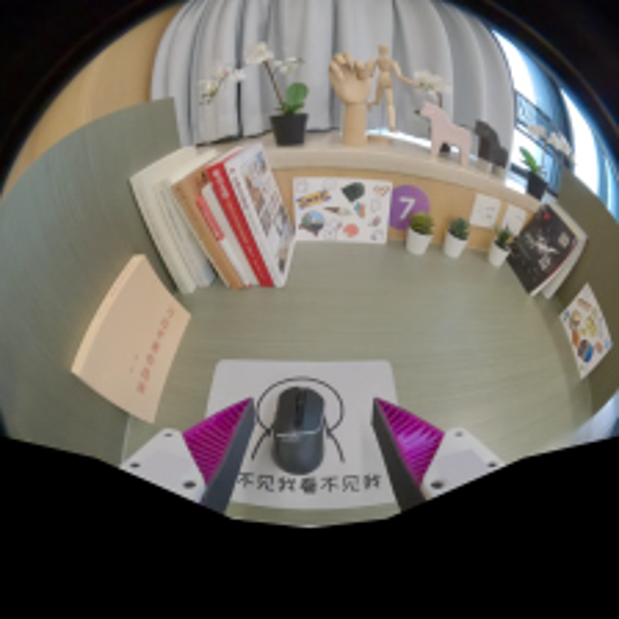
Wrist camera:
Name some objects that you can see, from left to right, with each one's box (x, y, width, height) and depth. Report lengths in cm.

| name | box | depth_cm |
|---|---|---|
| beige book | [72, 254, 119, 169] | 25.5 |
| white book | [130, 146, 66, 147] | 26.8 |
| white book | [202, 185, 58, 100] | 40.3 |
| white mouse pad | [207, 359, 191, 149] | 23.3 |
| red book | [207, 146, 67, 141] | 28.2 |
| white book | [224, 144, 72, 143] | 32.5 |
| black computer mouse | [271, 387, 55, 88] | 23.4 |
| sticker sheet | [293, 177, 99, 66] | 48.5 |
| small potted succulent | [406, 213, 28, 41] | 47.6 |
| pink horse figurine | [420, 102, 50, 64] | 38.1 |
| small potted succulent | [442, 218, 28, 39] | 46.4 |
| small potted succulent | [489, 227, 25, 41] | 43.7 |

